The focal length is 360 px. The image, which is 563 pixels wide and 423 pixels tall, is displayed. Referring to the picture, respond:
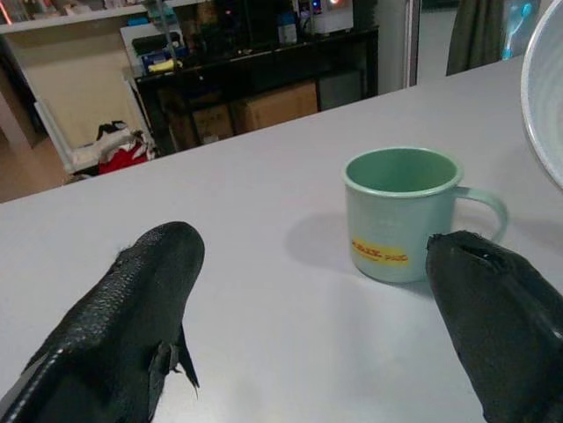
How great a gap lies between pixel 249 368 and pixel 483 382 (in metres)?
0.167

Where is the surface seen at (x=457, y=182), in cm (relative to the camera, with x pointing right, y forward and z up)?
(11.1, 22.6, 2.0)

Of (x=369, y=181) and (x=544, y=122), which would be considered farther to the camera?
(x=369, y=181)

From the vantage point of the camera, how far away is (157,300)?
0.069 metres

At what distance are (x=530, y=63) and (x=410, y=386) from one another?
185 mm

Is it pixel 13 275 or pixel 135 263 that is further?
pixel 13 275

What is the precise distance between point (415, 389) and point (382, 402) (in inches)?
0.79

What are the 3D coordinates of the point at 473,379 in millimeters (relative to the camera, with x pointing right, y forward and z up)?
(43, 80, -37)

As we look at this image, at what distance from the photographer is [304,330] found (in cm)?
23.7

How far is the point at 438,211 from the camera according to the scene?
0.229 meters

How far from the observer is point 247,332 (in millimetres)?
243

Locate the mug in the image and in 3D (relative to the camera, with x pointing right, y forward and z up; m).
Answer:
(400, 212), at (0.074, 0.228, 0.001)

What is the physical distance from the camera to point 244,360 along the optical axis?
0.224 meters

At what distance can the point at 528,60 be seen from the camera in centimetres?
18.8

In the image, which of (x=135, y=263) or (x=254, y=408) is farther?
(x=254, y=408)

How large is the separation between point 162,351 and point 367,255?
209 millimetres

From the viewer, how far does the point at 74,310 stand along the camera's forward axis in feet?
0.204

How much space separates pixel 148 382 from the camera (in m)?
0.067
